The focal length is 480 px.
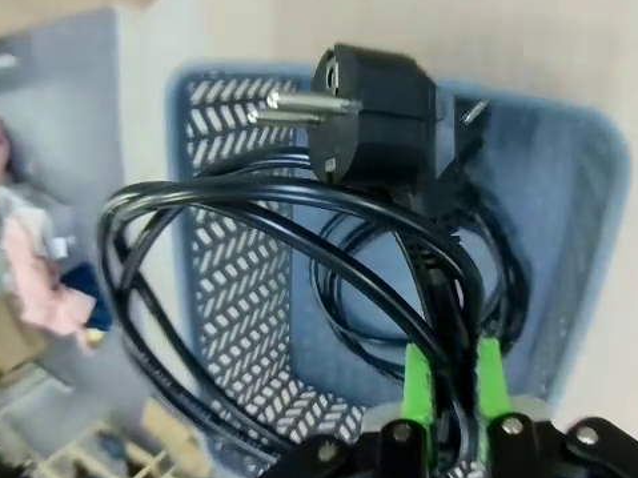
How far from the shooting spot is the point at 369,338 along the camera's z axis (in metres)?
0.37

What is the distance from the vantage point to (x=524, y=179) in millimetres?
286

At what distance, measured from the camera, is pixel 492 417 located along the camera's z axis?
0.330ft

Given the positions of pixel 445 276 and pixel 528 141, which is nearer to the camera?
pixel 445 276

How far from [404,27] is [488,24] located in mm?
56

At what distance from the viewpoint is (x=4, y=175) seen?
224.2 centimetres

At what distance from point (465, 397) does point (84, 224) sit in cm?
224.3

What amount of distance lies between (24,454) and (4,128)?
7.607 ft

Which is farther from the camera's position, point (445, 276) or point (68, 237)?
point (68, 237)

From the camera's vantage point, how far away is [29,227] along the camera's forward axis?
6.316 feet

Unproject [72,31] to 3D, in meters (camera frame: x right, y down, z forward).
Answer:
(-1.029, -0.857, 1.697)

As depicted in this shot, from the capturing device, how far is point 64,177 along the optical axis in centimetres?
203.3

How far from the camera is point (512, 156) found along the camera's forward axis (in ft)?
0.94

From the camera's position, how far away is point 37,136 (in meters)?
2.05

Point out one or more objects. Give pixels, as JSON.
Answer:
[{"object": "coiled black power cord", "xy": [199, 189]}]

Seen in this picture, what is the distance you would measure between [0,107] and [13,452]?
7.848 feet

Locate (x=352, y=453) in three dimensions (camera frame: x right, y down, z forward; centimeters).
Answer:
(0.7, 4.6, 9.6)

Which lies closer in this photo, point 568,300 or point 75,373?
point 568,300
